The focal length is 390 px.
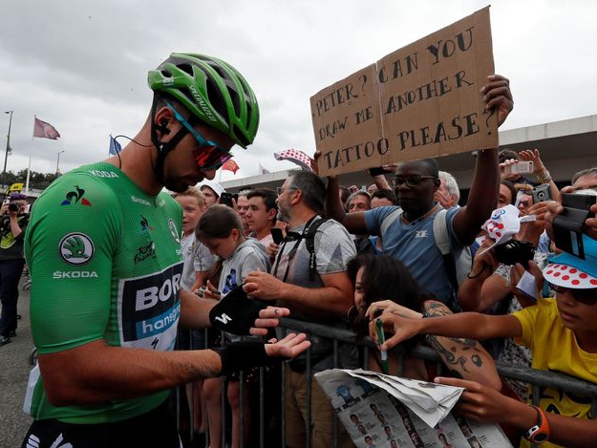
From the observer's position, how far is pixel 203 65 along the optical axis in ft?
5.21

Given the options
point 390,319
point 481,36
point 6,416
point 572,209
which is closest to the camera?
point 572,209

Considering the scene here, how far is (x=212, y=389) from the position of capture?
293 cm

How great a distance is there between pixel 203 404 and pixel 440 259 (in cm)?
224

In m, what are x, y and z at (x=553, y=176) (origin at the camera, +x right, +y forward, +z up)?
(10.41, 15.55, 1.95)

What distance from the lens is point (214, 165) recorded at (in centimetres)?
154

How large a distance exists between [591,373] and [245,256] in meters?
2.20

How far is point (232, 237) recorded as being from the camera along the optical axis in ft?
10.4

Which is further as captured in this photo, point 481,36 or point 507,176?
point 507,176

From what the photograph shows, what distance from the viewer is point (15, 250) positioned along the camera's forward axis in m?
6.31

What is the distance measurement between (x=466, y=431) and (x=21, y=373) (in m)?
5.25

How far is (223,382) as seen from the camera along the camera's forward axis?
9.21ft

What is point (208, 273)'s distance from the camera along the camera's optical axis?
148 inches

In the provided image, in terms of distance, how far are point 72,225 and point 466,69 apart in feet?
7.00

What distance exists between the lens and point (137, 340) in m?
1.36

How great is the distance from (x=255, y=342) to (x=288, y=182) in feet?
5.73

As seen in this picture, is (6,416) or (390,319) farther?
(6,416)

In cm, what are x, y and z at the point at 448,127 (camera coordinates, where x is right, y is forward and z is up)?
(91, 232, 58)

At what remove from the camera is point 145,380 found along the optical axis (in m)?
1.17

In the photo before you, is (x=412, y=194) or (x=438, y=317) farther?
(x=412, y=194)

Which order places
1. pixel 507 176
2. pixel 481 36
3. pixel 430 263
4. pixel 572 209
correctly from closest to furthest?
pixel 572 209
pixel 481 36
pixel 430 263
pixel 507 176

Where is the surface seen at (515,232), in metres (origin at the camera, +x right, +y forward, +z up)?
(1.04, 1.83, -0.04)

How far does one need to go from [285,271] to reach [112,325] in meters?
1.41
